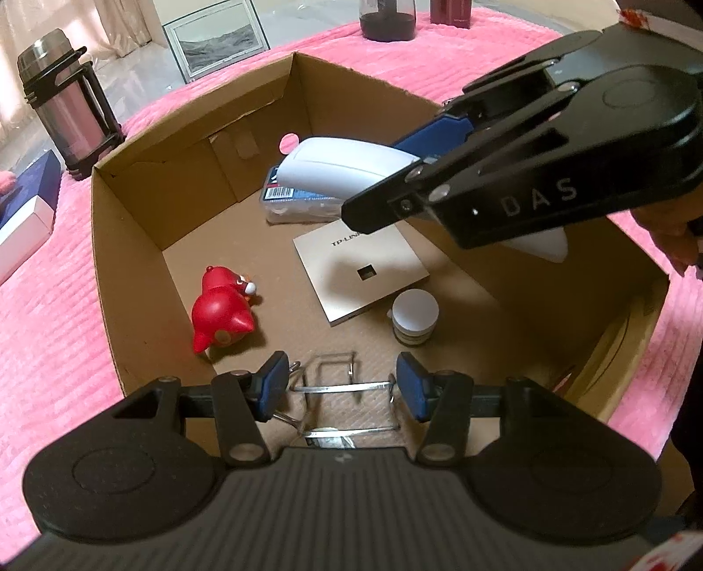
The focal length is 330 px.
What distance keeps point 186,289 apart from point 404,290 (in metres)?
0.192

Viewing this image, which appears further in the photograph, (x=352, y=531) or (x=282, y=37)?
(x=282, y=37)

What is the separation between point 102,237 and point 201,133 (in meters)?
0.133

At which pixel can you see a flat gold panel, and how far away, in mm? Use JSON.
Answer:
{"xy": [360, 272], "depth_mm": 256}

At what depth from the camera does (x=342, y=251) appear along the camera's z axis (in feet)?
0.884

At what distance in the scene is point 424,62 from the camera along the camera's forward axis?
1.548ft

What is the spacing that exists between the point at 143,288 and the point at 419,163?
0.615 ft

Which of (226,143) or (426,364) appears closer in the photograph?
(426,364)

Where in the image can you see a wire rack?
[338, 388]

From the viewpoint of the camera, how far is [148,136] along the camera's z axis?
0.218 metres

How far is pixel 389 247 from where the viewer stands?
0.868ft

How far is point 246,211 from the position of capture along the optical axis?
0.318 m

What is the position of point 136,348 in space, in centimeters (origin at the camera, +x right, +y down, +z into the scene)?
(-9.9, 3.4, 13.3)

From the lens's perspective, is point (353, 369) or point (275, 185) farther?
point (275, 185)

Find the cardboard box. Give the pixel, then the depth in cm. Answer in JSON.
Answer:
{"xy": [131, 281], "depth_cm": 17.8}

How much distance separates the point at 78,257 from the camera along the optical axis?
1.053 feet

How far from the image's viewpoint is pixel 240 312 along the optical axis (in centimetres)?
22.3

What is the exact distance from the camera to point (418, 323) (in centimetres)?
20.4

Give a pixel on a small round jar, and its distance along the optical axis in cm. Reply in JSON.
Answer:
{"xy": [415, 318], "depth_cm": 20.6}

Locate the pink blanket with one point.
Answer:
(48, 343)

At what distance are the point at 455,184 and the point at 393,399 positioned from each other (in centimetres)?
16.7

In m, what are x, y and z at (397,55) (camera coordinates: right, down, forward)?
(0.100, -0.410, 0.496)
